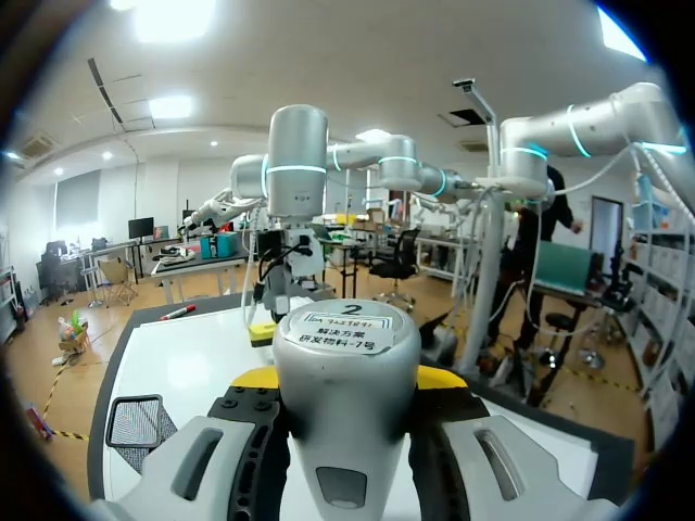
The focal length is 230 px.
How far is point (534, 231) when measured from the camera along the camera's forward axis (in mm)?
812

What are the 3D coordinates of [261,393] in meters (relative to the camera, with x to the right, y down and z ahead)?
(-0.038, 0.052, 0.080)

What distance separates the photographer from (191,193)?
3.852m

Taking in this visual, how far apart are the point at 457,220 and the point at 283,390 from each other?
3.632 meters

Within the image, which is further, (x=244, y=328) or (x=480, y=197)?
(x=480, y=197)

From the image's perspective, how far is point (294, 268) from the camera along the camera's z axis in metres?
0.352

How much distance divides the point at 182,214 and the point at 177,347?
14.798 feet

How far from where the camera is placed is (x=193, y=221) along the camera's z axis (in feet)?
4.497

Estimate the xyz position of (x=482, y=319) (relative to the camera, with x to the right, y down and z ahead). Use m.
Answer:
(0.607, 0.239, 0.940)

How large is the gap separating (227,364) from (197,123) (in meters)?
4.019

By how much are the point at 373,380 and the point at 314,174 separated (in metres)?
0.327

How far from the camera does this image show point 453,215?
348.8cm

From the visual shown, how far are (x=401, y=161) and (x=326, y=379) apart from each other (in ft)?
2.320

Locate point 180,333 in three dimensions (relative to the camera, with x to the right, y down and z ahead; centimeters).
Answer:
(-44.4, 16.8, 45.3)

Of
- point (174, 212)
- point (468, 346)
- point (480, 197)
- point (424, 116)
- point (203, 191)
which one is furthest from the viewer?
point (203, 191)

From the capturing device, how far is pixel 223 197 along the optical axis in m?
2.157

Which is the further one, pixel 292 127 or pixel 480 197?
pixel 480 197

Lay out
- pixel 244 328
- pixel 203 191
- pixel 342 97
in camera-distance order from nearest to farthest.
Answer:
1. pixel 244 328
2. pixel 342 97
3. pixel 203 191

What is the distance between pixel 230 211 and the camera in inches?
58.19

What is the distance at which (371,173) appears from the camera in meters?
5.654

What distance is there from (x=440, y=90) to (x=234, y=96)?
259.1cm

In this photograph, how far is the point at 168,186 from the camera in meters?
3.427

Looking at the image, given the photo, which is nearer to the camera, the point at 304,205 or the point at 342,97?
the point at 304,205
